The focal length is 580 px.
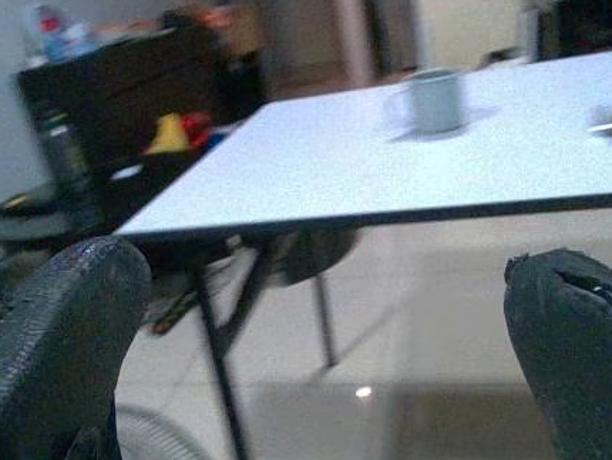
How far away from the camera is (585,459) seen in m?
0.081

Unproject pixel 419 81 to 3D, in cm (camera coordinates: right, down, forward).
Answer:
(14.8, -19.5, 77.0)

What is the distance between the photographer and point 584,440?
0.267 feet

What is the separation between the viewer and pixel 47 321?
0.067m

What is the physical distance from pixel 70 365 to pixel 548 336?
2.60 inches

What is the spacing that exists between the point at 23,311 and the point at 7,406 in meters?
0.015

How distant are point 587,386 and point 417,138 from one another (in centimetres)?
72.6

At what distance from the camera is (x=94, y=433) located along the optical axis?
0.235 ft

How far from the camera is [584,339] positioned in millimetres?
79

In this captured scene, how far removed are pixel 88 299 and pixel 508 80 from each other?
39.60 inches

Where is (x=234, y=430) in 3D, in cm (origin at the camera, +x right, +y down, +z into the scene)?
(-9.5, 26.5, 76.5)

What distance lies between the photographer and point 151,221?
0.680m

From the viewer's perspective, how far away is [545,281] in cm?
8.6

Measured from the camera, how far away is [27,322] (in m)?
0.067

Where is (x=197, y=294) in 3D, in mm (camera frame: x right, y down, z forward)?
(-134, 79, 708)

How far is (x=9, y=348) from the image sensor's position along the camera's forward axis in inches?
2.49
